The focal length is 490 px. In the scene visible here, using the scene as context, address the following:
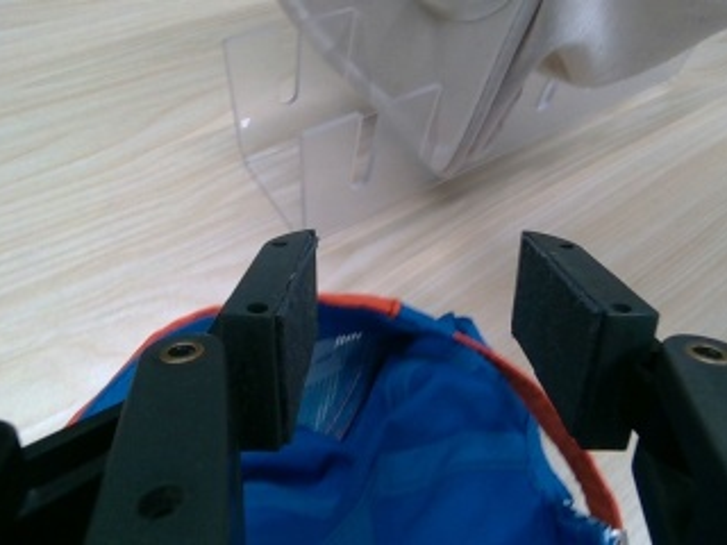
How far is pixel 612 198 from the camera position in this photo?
0.26 metres

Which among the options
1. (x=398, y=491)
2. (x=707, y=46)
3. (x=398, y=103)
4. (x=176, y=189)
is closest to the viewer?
(x=398, y=491)

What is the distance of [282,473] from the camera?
0.15 metres

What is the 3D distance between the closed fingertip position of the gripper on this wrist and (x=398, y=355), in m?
0.06

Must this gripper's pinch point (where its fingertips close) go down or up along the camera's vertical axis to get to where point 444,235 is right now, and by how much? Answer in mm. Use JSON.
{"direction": "up", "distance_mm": 26}

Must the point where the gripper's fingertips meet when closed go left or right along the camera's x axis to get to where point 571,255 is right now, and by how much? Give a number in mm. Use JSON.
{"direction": "right", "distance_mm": 27}

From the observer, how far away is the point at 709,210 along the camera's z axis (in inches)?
10.40

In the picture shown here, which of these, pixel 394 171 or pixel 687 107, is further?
pixel 687 107

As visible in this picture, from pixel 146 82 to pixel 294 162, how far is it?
0.11m

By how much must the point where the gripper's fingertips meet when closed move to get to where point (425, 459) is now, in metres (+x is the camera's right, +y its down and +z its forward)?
(0.004, 0.050, 0.038)

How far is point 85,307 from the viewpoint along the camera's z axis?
0.676 ft

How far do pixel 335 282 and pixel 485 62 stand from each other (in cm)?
10.8

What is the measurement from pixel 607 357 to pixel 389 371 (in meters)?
0.10

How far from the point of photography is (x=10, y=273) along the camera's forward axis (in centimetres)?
21.2

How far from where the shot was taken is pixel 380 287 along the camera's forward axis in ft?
0.73

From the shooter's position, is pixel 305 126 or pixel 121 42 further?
pixel 121 42

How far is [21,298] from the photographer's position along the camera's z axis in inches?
8.13

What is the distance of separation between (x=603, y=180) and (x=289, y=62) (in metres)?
0.18

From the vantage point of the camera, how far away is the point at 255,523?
14.0 cm

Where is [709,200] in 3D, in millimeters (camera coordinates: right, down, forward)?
(196, -41, 269)

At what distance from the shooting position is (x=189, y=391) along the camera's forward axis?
67 mm

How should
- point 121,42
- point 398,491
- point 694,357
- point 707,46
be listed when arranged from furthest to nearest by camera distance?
point 707,46 > point 121,42 > point 398,491 > point 694,357

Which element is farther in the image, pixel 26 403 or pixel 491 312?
pixel 491 312

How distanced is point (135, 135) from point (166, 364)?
22.8 cm

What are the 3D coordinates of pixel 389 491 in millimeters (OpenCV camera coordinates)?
(8, 65, 144)

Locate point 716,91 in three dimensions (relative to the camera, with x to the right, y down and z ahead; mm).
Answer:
(246, -126, 329)

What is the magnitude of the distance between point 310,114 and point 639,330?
0.22 m
